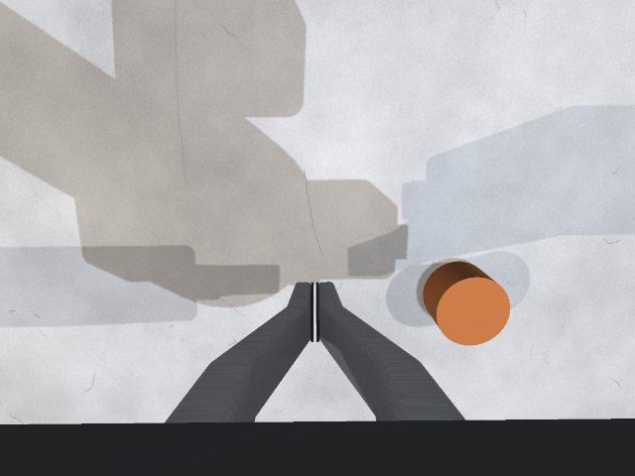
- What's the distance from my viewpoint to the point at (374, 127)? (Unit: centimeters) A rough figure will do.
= 17
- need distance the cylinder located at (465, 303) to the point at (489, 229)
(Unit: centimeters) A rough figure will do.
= 4
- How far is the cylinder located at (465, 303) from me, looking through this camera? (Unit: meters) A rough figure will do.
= 0.17
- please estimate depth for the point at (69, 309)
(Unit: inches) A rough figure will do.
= 7
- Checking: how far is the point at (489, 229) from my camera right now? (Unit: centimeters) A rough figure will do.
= 18
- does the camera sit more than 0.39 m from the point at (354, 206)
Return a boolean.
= False
